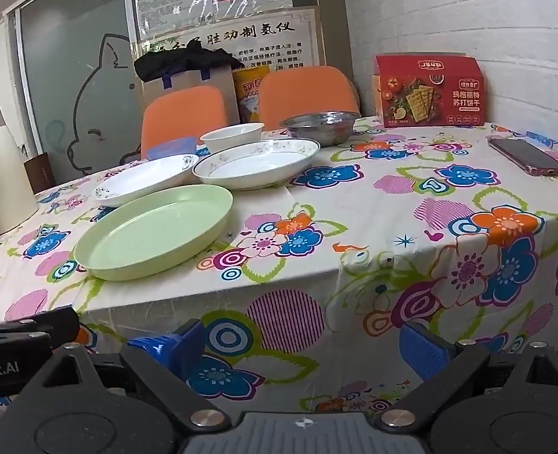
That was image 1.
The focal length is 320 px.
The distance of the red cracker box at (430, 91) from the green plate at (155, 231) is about 56.2cm.
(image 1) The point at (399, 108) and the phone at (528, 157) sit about 29.8cm from each other.
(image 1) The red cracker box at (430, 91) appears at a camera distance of 56.5cm.
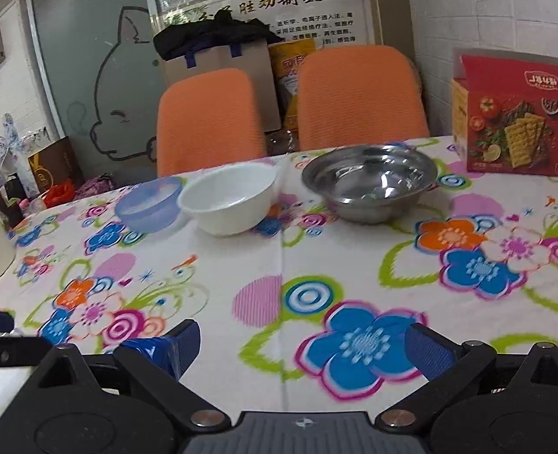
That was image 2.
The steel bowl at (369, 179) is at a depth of 36.1cm.
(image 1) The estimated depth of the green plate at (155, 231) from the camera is 34.0cm.
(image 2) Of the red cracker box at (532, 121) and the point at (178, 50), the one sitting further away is the point at (178, 50).
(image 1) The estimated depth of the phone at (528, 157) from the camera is 35.2cm.
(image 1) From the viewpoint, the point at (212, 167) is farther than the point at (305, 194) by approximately 10.9cm.
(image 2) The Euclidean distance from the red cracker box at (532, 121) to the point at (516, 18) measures 34.8cm.
